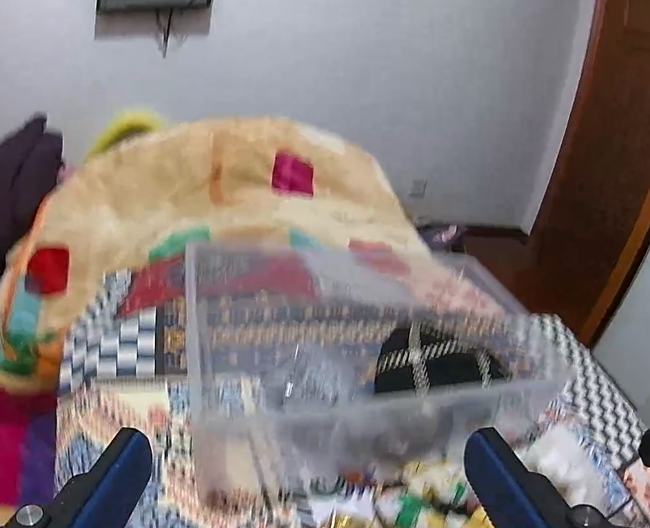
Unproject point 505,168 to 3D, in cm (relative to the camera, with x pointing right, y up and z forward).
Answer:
(99.6, 55.4, 200.5)

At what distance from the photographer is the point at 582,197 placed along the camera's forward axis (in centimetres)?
181.0

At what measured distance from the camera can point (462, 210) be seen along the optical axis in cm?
206.7

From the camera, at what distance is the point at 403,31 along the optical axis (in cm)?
143.8

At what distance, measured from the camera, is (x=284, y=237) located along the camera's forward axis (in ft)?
1.763

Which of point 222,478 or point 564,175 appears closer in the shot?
point 222,478

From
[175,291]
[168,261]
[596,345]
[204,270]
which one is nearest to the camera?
[204,270]

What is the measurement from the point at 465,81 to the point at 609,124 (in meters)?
0.822

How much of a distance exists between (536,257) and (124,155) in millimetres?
2197

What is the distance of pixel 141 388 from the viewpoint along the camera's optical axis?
0.239 metres

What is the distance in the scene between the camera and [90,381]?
0.232m

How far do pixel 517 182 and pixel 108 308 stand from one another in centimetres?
225.8

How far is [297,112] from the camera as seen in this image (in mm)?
1508

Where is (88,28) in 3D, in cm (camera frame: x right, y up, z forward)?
(-80.3, 87.5, 103.5)

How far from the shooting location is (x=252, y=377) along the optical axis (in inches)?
10.66

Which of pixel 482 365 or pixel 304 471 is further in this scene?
pixel 482 365

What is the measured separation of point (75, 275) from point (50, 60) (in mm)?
1112

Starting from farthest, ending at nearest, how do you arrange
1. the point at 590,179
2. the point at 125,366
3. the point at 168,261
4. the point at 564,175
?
the point at 564,175, the point at 590,179, the point at 168,261, the point at 125,366

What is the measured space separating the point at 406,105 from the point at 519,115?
714mm

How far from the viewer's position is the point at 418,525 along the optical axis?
0.165 m

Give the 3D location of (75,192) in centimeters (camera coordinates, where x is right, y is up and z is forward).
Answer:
(-44.6, 14.5, 61.2)

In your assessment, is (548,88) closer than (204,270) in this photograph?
No

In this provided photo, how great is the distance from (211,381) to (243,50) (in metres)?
1.381
